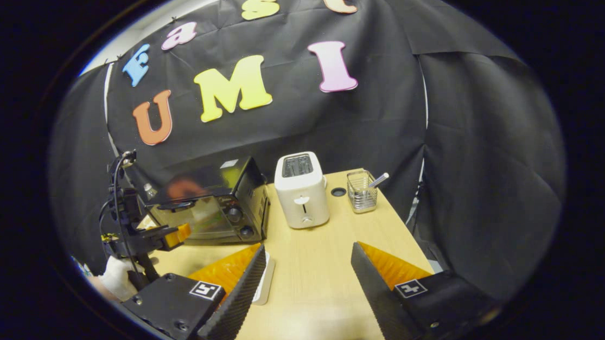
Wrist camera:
What is the direct line distance between the spot at pixel (343, 212) and the spot at pixel (302, 249)? Use m. Just the number.

0.178

Give the depth of the spot at pixel (267, 230) relative to the camera. Use m. Just the number.

0.476

Depth estimate for the spot at pixel (194, 260), please. Use m. Just the number.

0.382

From the camera, how far is the spot at pixel (343, 212)? Use m. Just the number.

0.490

Give me the depth of the spot at pixel (400, 140). Use m. Just the number.

0.700

Camera-to-spot at pixel (305, 274) range? Use m. Just the number.

0.317

